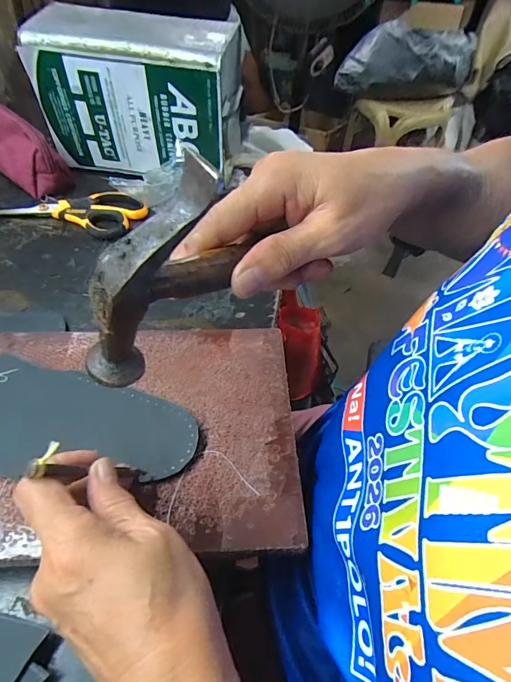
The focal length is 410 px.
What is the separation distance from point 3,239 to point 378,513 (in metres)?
0.501

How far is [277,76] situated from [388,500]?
1.832m

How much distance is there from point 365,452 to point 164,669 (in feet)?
0.452

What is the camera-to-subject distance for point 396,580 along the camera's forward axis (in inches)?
6.57

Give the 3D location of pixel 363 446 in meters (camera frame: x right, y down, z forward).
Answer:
(0.060, 0.060, 0.230)

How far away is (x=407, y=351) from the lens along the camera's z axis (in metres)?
0.224

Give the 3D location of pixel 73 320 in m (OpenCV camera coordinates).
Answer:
(-0.180, -0.019, 0.410)

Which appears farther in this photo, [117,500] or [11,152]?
[11,152]

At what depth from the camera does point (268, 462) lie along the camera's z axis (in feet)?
0.926

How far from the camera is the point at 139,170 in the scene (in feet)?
1.837

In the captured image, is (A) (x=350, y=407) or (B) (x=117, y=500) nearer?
(B) (x=117, y=500)

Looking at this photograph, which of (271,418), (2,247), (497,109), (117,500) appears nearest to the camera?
(117,500)

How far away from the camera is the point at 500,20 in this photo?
1420 millimetres

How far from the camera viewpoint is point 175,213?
0.559ft

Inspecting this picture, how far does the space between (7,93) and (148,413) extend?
2.263 meters

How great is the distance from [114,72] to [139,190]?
12.5 cm

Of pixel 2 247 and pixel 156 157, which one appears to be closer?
pixel 2 247

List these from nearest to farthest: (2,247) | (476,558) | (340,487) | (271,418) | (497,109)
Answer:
1. (476,558)
2. (340,487)
3. (271,418)
4. (2,247)
5. (497,109)

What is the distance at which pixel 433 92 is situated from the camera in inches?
55.94

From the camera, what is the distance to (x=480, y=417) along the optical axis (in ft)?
0.544

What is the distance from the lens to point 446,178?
0.259 metres

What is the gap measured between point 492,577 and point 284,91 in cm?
187.9

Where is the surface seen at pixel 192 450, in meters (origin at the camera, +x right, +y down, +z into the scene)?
(-0.043, 0.075, 0.277)
